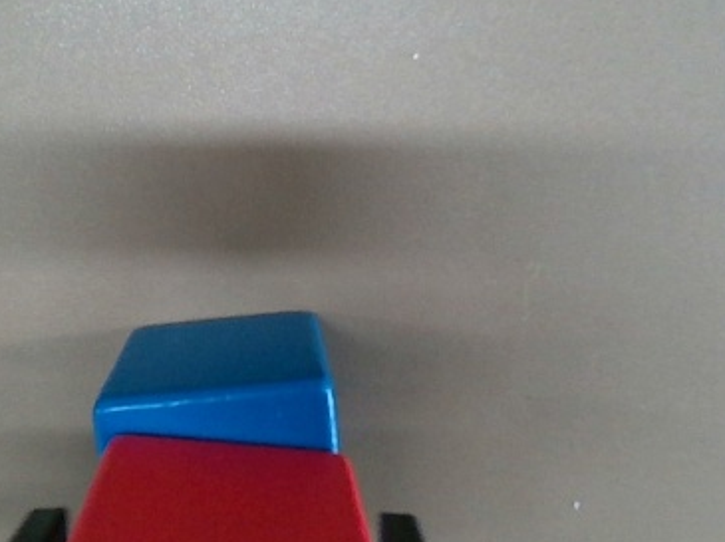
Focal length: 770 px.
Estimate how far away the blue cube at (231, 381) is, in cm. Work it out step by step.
Physical span ≈ 4.9 cm
Opposite edges: (103, 383), (332, 381)
Span in pixels = √((332 - 103)² + (383 - 381)²) = 229 px
Distance from the camera = focal length × physical span / span in pixels = 770 × 4.9 / 229 = 16.5 cm
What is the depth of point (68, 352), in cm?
20.1
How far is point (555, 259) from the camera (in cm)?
19.9
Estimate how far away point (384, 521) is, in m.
0.149
